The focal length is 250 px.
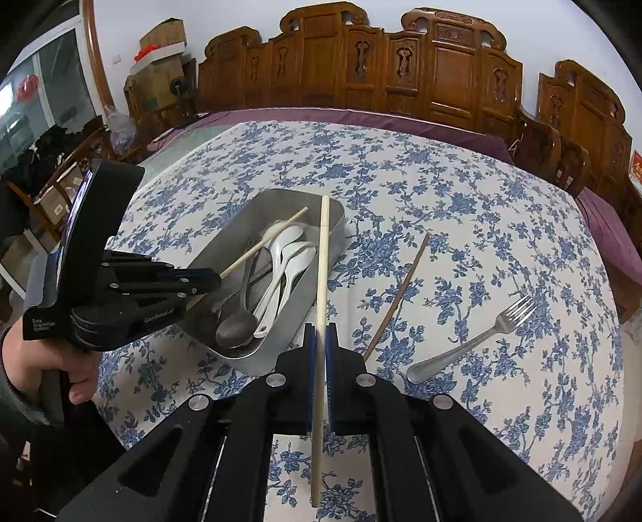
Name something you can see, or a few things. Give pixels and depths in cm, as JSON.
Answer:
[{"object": "metal fork", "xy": [474, 340], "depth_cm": 21.2}, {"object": "metal spoon", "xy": [237, 321], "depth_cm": 22.6}, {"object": "dark chopstick", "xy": [397, 298], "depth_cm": 25.3}]

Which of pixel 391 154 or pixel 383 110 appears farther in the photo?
pixel 383 110

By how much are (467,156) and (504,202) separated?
0.187 m

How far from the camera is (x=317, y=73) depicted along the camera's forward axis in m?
1.042

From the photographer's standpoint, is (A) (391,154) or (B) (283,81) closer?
(A) (391,154)

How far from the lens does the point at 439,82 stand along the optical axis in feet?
2.669

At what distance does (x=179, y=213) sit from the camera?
401mm

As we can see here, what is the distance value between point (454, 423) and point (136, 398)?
0.299 m

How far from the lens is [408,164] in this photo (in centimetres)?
43.6

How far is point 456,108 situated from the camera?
850mm

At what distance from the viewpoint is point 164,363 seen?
0.222m

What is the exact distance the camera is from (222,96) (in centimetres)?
136.2

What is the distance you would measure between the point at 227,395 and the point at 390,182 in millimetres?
393

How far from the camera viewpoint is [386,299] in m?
0.256

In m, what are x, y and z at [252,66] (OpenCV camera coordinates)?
(-0.436, -1.319, 1.144)

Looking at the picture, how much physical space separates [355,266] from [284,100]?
1.407m

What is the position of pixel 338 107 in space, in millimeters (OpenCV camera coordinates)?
(103, -877, 1119)

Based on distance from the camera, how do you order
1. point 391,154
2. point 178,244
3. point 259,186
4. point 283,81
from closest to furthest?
point 178,244 → point 259,186 → point 391,154 → point 283,81
